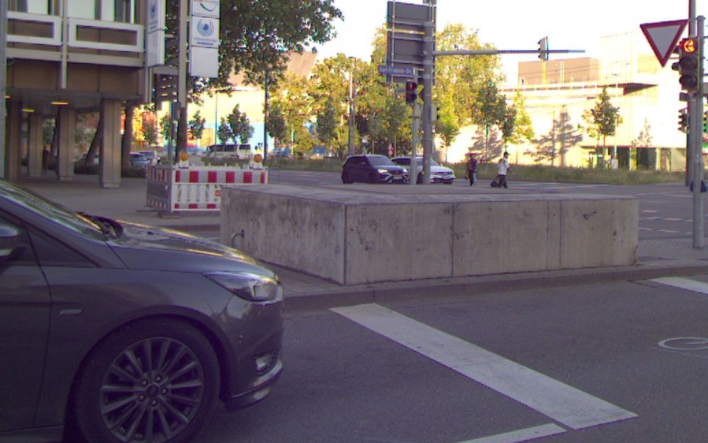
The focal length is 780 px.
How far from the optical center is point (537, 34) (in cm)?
3046

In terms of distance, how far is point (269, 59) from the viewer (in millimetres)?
48099

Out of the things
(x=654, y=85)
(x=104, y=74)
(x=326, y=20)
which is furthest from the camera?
(x=654, y=85)

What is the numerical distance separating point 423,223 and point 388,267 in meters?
0.57

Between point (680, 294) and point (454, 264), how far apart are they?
7.54ft

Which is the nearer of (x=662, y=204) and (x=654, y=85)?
(x=662, y=204)

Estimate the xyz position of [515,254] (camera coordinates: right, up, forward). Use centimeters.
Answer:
(175, -33, 839)

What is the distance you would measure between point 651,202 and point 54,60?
19.0m

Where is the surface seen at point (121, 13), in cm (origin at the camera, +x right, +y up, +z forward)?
(-841, 725, 2789)

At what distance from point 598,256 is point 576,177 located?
3215 cm

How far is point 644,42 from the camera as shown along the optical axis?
12.6 metres

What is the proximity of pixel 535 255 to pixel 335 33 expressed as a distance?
26.8 m

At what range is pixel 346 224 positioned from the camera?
732 cm

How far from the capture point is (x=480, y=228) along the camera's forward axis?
807 cm

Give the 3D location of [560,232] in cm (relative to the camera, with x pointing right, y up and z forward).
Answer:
(231, -12, 860)

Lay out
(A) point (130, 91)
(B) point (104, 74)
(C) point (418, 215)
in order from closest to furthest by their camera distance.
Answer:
(C) point (418, 215) → (B) point (104, 74) → (A) point (130, 91)

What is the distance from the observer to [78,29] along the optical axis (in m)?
24.3

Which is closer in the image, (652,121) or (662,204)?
(662,204)

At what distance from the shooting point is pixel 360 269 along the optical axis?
24.3 feet

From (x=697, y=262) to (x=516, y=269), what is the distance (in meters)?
2.59

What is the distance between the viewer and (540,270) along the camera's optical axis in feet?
27.4

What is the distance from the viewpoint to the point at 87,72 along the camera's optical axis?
24.7m

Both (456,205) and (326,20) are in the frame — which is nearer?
(456,205)
